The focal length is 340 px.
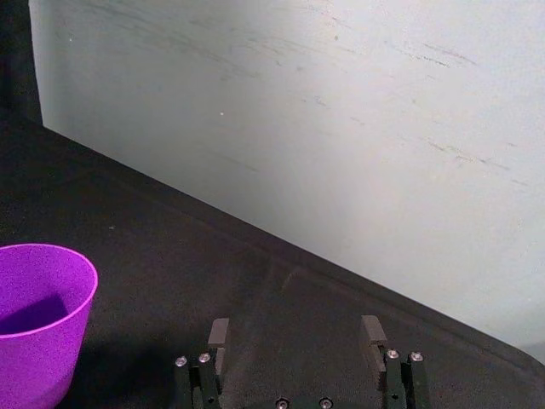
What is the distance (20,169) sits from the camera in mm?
382

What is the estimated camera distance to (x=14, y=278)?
0.630 ft

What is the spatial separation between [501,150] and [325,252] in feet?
1.269

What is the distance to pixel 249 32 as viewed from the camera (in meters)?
0.638

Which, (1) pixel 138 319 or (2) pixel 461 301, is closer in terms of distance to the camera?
(1) pixel 138 319

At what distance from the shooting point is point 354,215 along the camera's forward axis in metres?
0.702

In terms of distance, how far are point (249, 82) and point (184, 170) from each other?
0.867 ft

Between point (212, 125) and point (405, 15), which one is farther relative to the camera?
point (212, 125)

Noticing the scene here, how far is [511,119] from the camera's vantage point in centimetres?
55.4

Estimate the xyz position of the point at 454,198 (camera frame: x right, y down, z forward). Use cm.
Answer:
(34.3, -1.1, 62.7)

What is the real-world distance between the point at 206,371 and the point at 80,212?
291 millimetres

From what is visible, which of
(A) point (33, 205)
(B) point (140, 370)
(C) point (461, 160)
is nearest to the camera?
(B) point (140, 370)

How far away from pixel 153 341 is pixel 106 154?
0.725m

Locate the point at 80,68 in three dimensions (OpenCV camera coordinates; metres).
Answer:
(-0.455, -0.324, 0.790)

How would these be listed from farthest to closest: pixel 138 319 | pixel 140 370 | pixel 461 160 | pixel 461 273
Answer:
pixel 461 273 → pixel 461 160 → pixel 138 319 → pixel 140 370

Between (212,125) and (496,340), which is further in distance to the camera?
(212,125)

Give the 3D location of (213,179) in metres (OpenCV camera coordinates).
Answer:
(-0.136, -0.060, 0.782)

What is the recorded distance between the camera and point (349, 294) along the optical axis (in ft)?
1.230

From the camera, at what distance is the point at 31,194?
13.85 inches

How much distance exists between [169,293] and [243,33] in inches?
21.00

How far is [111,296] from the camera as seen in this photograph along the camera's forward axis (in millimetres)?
284

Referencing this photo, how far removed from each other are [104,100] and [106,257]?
624 millimetres

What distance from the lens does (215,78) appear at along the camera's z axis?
69.1 centimetres
